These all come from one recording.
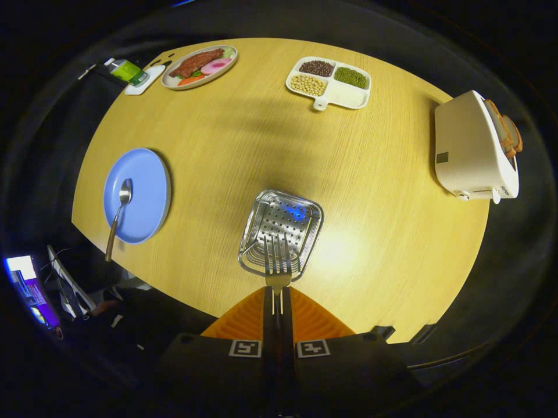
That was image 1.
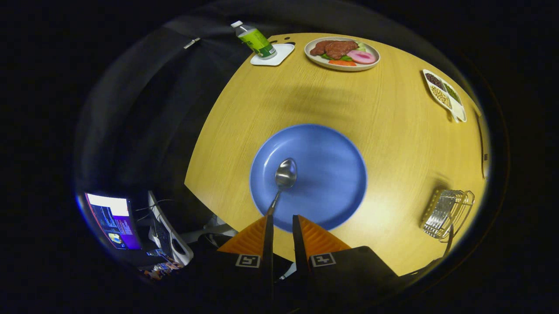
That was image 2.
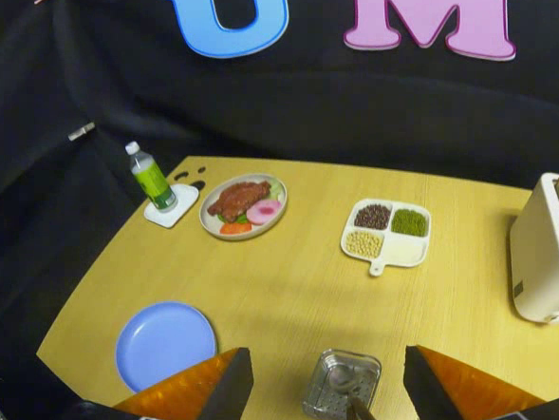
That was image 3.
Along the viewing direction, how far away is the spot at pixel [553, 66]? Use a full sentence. The camera is separated from the spot at pixel [553, 66] by 36.2 centimeters.
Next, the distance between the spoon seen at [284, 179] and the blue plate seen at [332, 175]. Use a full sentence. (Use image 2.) The distance from the spoon seen at [284, 179] to the blue plate seen at [332, 175] is 8.7 centimeters.
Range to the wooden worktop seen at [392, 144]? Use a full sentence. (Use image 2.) The z-distance from the camera to the wooden worktop seen at [392, 144] is 19.9 centimeters.
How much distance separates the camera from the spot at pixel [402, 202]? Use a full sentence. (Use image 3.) In camera coordinates, the spot at pixel [402, 202] has a depth of 59.5 centimeters.
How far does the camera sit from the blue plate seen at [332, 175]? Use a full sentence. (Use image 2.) The depth at the blue plate seen at [332, 175] is 23.4 centimeters.
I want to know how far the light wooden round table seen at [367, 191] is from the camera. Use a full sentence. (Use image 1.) The distance between the lens and the light wooden round table seen at [367, 191] is 27.4 centimeters.
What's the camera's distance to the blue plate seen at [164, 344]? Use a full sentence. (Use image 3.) In camera coordinates, the blue plate seen at [164, 344] has a depth of 47.0 centimeters.
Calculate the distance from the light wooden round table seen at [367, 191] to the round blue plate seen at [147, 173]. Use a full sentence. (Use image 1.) The light wooden round table seen at [367, 191] and the round blue plate seen at [147, 173] sit about 40.9 centimeters from each other.
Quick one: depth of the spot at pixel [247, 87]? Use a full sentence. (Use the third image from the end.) The z-distance from the camera to the spot at pixel [247, 87] is 30.8 centimeters.
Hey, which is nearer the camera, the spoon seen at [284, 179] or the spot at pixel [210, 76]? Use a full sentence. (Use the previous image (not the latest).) Looking at the spoon seen at [284, 179] and the spot at pixel [210, 76], the camera sits closer to the spoon seen at [284, 179].
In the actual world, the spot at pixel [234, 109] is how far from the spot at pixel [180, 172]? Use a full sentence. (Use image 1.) The distance from the spot at pixel [234, 109] to the spot at pixel [180, 172] is 16.9 centimeters.
